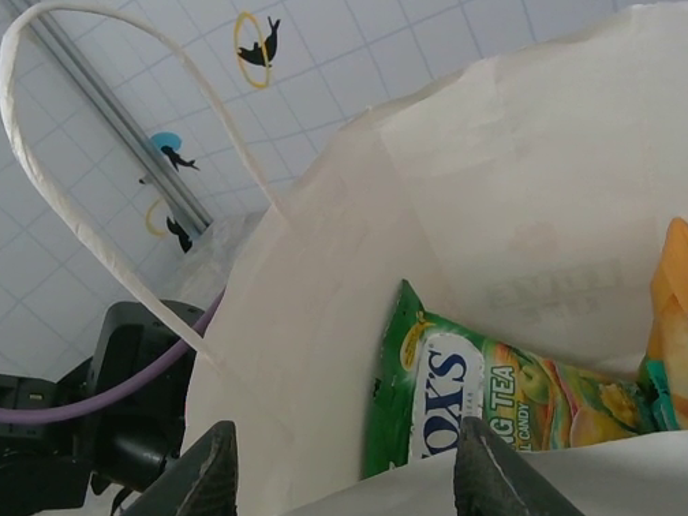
Looking at the spot at pixel column 575, row 292 and the spot at pixel column 444, row 400, what sits nearer the lens is the spot at pixel column 444, row 400.
Seen from the camera, the spot at pixel column 305, row 219 lies at a depth of 0.22m.
The distance from the spot at pixel column 388, row 377 to the spot at pixel column 444, row 400 is 0.03m.
Of the spot at pixel column 632, row 358 and the spot at pixel column 388, row 377, nearest the camera position is the spot at pixel column 388, row 377.
Looking through the camera, the spot at pixel column 649, row 415 is about 0.28m away.
The photo places the spot at pixel column 643, row 273 at a depth of 0.28m.
